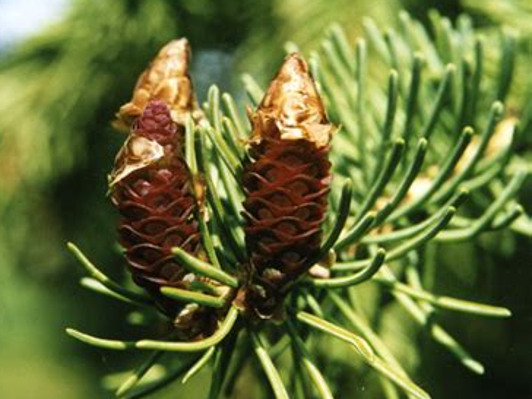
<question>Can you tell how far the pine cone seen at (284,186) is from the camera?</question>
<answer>roughly 4.2 in</answer>
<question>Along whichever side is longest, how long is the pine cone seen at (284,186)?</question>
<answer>roughly 0.9 in</answer>
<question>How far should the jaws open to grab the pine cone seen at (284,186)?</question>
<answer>roughly 0.3 in</answer>
